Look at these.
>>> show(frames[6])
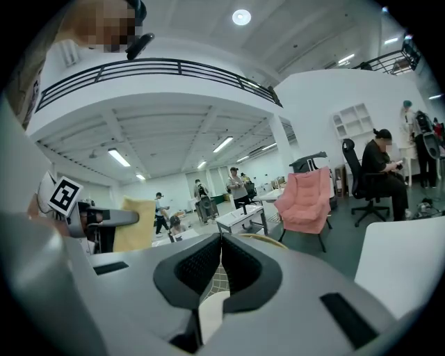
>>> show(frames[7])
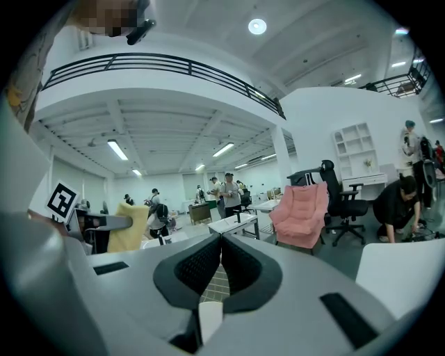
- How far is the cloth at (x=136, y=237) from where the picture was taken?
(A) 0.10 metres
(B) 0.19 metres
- (B) 0.19 metres
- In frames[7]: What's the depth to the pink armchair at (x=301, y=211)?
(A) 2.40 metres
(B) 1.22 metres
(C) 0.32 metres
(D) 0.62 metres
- (B) 1.22 metres
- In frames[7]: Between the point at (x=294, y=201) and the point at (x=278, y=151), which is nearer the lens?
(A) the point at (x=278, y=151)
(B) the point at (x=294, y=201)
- (B) the point at (x=294, y=201)
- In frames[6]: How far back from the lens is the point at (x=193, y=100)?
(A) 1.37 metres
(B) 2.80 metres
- (A) 1.37 metres
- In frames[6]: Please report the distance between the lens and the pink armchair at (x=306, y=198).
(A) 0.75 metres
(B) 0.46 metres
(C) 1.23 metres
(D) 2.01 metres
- (C) 1.23 metres
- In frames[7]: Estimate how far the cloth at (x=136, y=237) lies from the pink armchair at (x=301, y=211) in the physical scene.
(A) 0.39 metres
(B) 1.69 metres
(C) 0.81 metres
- (B) 1.69 metres
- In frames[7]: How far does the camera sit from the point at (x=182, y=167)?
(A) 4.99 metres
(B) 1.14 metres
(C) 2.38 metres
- (A) 4.99 metres
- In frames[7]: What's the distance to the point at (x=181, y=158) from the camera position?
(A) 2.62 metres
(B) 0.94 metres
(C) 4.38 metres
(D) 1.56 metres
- (C) 4.38 metres
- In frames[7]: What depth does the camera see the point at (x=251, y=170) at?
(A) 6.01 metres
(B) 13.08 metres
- (A) 6.01 metres
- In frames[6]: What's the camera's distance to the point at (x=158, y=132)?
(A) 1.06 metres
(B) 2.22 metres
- (B) 2.22 metres
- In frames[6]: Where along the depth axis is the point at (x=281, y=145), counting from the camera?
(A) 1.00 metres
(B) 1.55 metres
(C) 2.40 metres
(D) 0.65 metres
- (C) 2.40 metres
